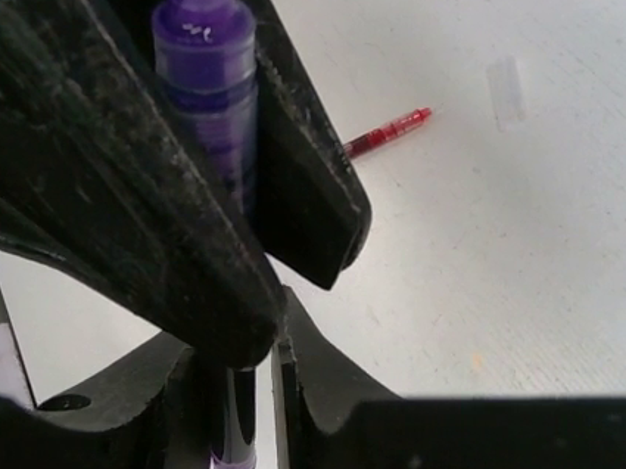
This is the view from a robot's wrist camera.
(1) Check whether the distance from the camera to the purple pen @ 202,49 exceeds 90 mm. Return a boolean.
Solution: False
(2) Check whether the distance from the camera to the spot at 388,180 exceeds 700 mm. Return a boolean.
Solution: False
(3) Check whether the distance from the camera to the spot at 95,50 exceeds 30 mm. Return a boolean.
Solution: True
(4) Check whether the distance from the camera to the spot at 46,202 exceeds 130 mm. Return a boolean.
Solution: False
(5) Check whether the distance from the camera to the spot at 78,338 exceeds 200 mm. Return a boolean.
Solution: True
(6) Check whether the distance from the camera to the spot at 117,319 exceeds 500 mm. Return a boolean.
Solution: False
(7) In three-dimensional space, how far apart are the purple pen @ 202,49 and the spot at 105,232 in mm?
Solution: About 23 mm
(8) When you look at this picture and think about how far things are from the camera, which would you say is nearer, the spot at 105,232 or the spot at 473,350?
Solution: The spot at 105,232
